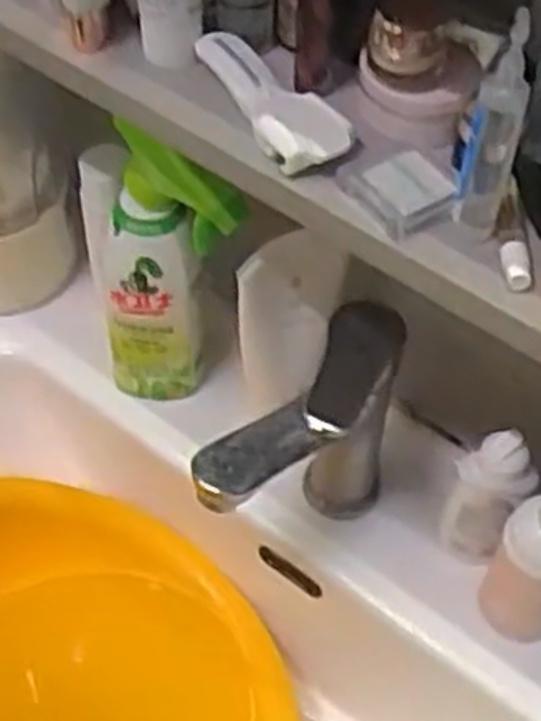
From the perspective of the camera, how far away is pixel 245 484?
557 millimetres

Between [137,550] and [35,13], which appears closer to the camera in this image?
[35,13]

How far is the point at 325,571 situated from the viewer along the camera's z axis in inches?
27.75

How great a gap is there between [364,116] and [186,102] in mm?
84

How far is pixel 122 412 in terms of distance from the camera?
30.88 inches

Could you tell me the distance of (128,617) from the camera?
0.77m

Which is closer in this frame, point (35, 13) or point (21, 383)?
point (35, 13)

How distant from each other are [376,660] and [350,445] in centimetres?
21.3

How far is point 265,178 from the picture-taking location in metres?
0.47

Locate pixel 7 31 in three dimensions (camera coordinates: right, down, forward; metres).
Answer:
(-0.130, -0.162, 0.517)

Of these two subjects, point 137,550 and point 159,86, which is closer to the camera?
point 159,86

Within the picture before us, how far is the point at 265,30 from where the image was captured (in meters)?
0.51

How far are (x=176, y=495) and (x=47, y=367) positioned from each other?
135 mm

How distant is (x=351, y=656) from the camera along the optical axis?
780 mm

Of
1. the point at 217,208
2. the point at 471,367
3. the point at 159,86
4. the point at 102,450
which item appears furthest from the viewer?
the point at 102,450

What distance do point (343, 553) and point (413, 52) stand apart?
371mm

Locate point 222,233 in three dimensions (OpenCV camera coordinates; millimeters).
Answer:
(-28, -73, 605)

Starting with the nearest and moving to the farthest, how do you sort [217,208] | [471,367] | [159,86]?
[159,86], [217,208], [471,367]

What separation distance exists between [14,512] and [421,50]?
45.7 centimetres

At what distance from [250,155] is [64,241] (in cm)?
34.9

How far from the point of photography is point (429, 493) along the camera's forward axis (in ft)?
2.37

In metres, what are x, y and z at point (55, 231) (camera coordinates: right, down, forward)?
(-0.157, -0.094, 0.768)

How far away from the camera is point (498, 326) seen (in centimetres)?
43.4
